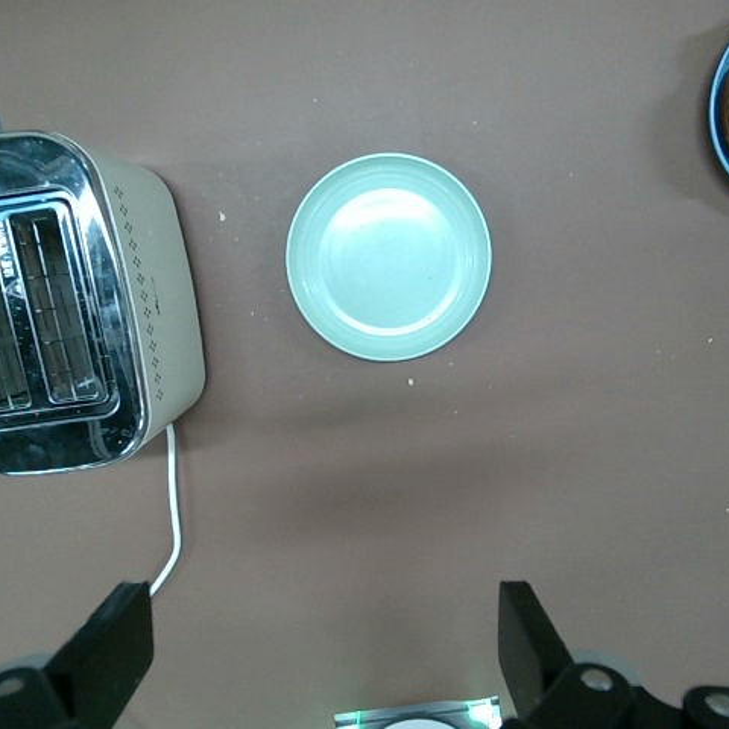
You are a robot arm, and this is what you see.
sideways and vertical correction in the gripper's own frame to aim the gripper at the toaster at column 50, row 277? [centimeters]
left by 22.9 centimeters and up by 10.8 centimeters
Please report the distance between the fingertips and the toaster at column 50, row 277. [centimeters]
38.6 centimeters
